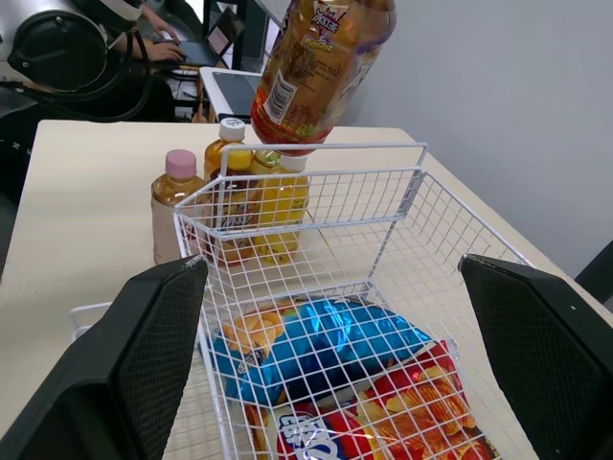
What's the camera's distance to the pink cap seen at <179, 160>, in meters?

0.371 m

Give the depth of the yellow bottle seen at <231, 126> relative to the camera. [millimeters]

443 mm

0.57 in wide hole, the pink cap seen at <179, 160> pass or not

No

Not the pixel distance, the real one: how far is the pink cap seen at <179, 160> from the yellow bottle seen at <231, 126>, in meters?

0.097 m

